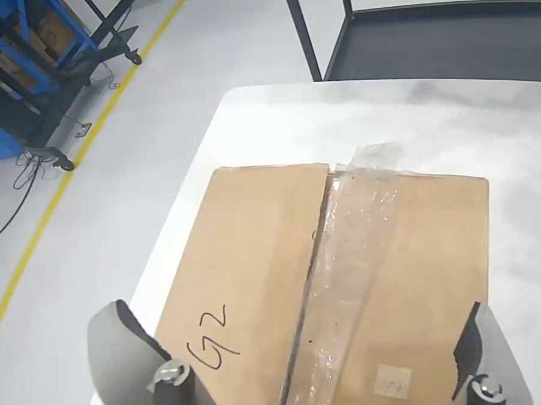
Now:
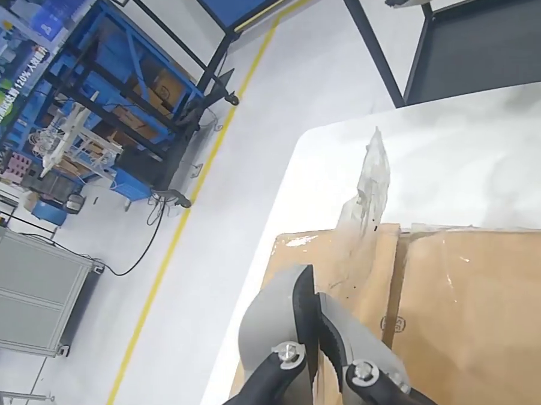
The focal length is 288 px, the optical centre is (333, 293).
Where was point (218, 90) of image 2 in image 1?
[117, 45]
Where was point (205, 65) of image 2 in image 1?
[104, 16]
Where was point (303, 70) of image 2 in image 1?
[218, 42]
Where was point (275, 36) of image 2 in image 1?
[189, 1]
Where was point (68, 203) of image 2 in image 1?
out of view
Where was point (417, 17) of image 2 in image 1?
[335, 15]
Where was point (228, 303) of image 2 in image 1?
[122, 279]
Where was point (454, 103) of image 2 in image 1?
[367, 84]
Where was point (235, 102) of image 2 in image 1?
[137, 61]
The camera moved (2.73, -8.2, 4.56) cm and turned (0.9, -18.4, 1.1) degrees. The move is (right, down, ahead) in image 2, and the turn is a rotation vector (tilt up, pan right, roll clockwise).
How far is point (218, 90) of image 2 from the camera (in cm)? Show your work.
Same point in image 1: (117, 45)
Lens distortion: too large to triangulate
Depth ~ 225.7 cm
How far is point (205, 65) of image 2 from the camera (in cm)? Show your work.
Same point in image 1: (104, 16)
Lens distortion: too large to triangulate
Depth ~ 266.7 cm
